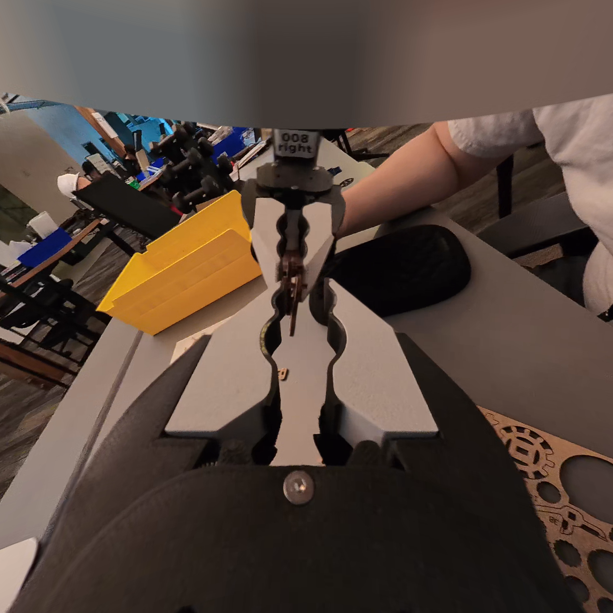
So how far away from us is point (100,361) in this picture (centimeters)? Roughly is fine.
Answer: 55 cm
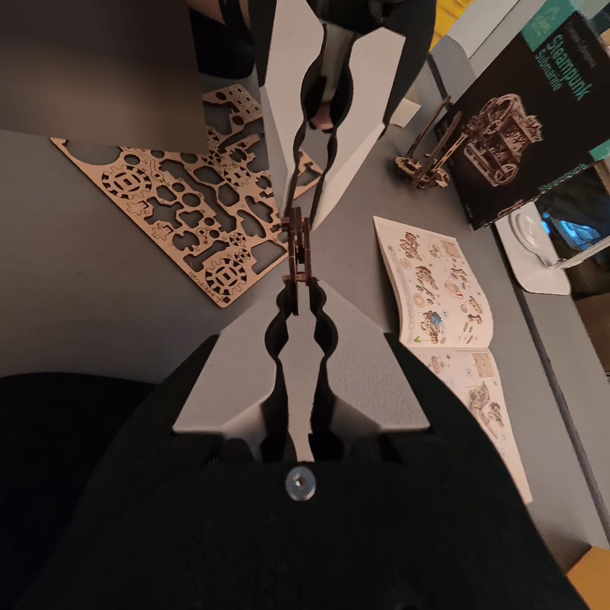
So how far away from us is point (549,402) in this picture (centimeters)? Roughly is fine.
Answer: 32 cm
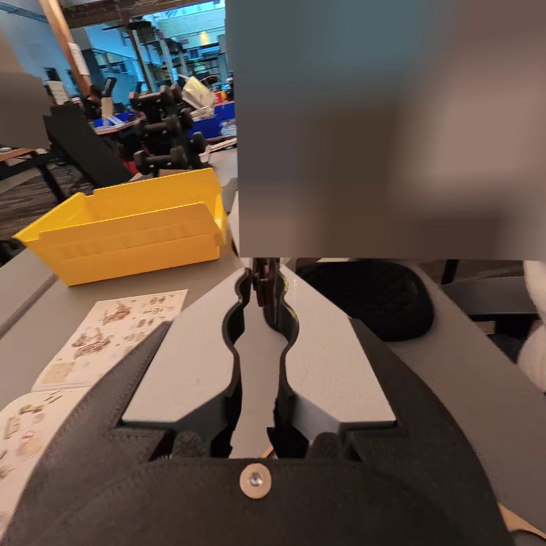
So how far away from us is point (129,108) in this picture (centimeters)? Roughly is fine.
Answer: 516 cm
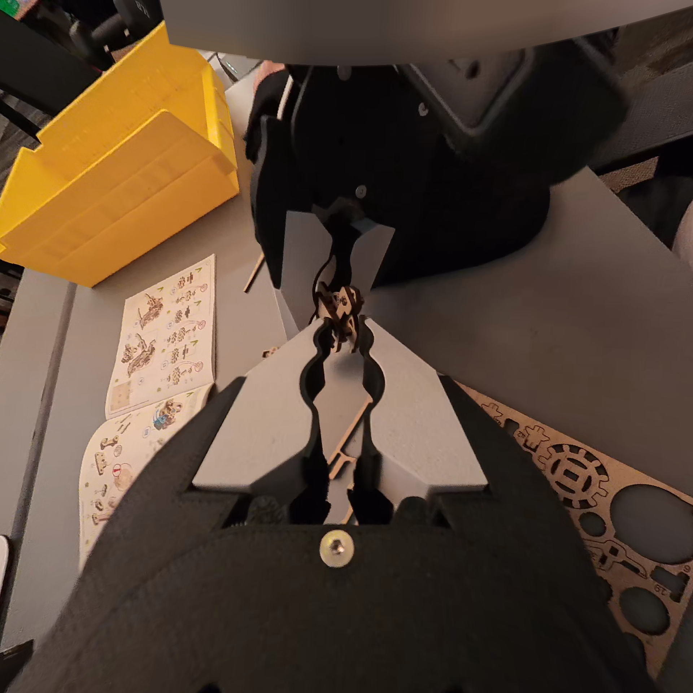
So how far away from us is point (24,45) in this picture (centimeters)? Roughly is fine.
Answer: 81 cm
